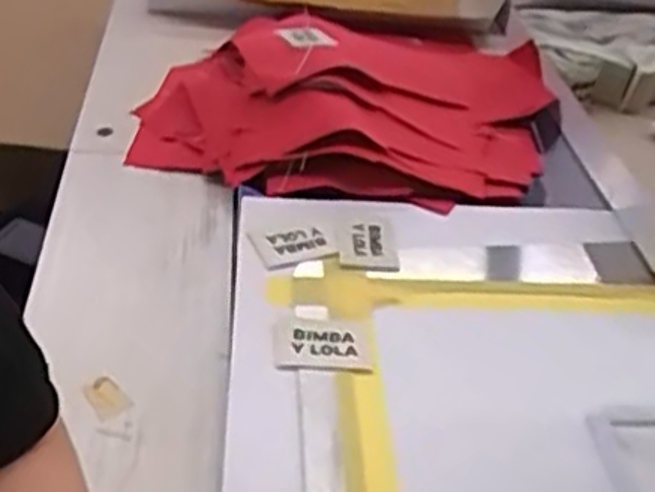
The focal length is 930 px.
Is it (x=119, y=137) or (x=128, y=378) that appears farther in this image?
(x=119, y=137)

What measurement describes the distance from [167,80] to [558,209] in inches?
12.18

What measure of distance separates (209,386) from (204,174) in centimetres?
18.9

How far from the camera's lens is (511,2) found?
788mm

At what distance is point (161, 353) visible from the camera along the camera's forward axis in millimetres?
484

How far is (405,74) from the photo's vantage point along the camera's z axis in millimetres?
651

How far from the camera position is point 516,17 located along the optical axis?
0.76m

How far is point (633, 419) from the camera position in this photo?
0.46 metres

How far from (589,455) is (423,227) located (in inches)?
7.08

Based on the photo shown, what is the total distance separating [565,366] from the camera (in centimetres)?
47.8

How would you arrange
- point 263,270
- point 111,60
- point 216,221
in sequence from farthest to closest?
point 111,60 > point 216,221 > point 263,270

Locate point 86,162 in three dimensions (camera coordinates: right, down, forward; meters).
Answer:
(-0.162, -0.056, 0.617)

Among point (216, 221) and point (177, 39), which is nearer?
point (216, 221)

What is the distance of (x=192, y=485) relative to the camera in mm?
423

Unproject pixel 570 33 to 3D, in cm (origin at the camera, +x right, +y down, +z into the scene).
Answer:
(18.6, -16.3, 71.8)

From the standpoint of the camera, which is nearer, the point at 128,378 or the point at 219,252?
the point at 128,378

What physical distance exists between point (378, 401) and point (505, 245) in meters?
0.16

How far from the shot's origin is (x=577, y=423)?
45.3 centimetres

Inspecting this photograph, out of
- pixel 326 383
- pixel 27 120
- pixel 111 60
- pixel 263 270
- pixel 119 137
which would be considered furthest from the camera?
pixel 27 120

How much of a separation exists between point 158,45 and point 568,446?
1.556ft

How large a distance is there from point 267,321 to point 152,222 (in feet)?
0.44

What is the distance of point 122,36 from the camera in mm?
762

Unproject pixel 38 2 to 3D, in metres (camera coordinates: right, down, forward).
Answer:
(-0.365, -0.307, 1.158)
